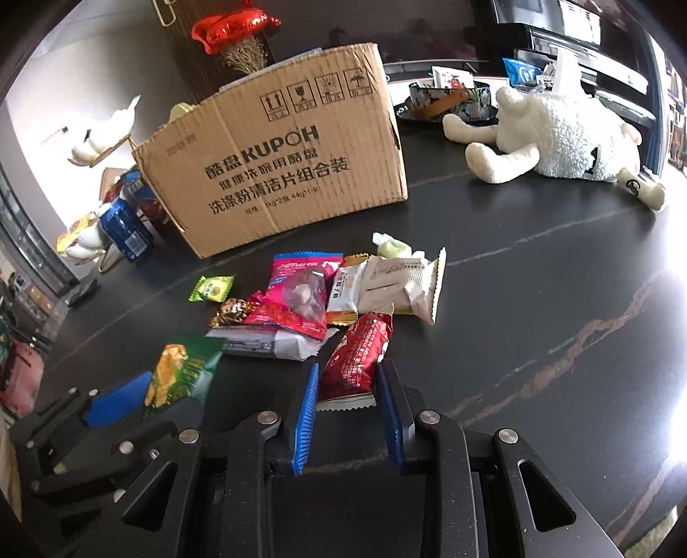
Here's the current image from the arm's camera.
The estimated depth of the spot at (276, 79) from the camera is 15 cm.
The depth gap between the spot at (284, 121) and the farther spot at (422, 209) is 6 cm.
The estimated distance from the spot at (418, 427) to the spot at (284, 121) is 21 cm.
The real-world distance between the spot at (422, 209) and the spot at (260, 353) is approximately 18 cm.
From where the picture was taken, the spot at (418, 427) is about 7 cm away.
